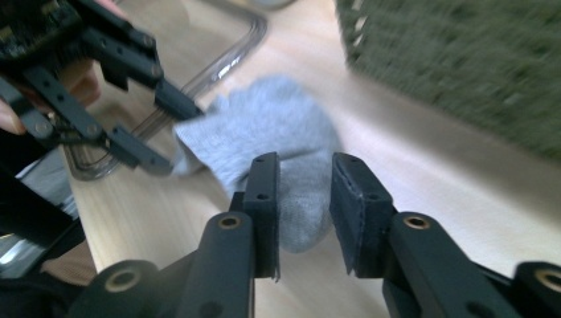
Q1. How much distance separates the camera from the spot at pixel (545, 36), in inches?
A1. 3.6

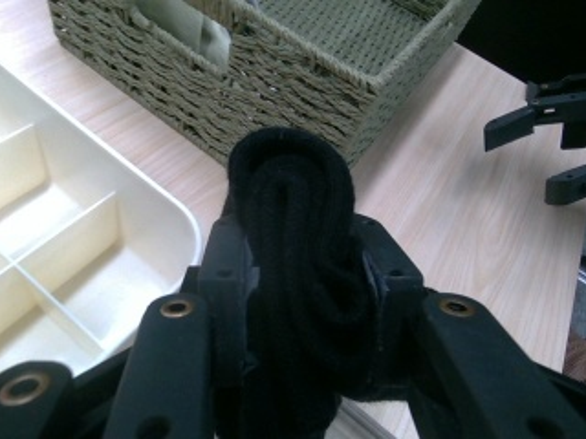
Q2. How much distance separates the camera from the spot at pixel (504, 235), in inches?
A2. 13.6

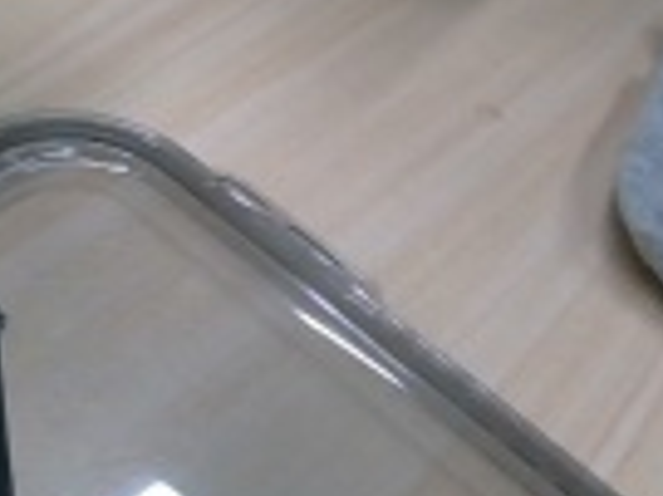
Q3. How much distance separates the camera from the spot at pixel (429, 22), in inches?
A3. 10.6

